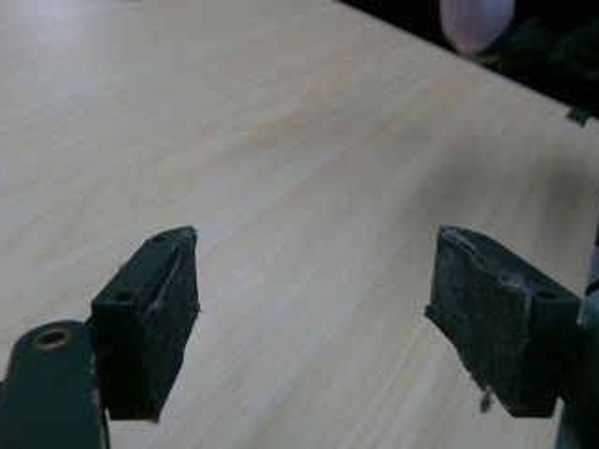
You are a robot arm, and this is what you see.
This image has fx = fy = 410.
camera range to the surface at column 249, row 292: 22 cm
farther one between the surface at column 249, row 337 and the surface at column 412, row 311: The surface at column 412, row 311
3D dist the surface at column 412, row 311 to the surface at column 545, row 320: 18 cm
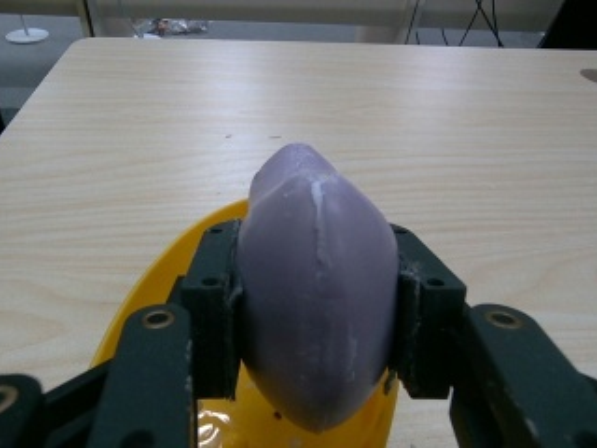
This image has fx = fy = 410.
camera range to the surface at column 49, row 301: 17 cm
farther one between the surface at column 370, row 301 and the surface at column 112, row 66: The surface at column 112, row 66
3D dist the surface at column 112, row 66 to the surface at column 555, row 25: 155 cm
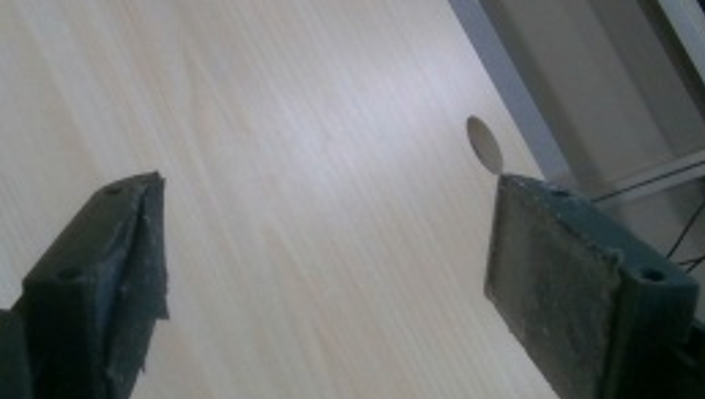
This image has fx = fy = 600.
camera range to the surface at column 534, row 274: 9 cm
farther one between the surface at column 629, row 157 and the surface at column 241, row 162: The surface at column 629, row 157
3D dist the surface at column 698, row 217 to the surface at column 241, row 162: 188 cm
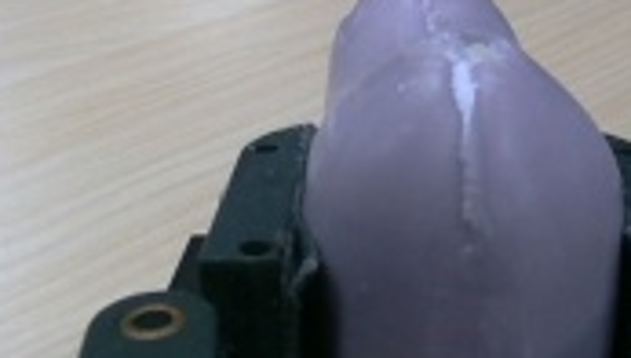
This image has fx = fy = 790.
camera range to the surface at column 74, row 235: 34 cm
farther one between the surface at column 155, row 71 and the surface at column 516, row 180: The surface at column 155, row 71
3D dist the surface at column 403, row 272 to the surface at column 530, row 257: 1 cm
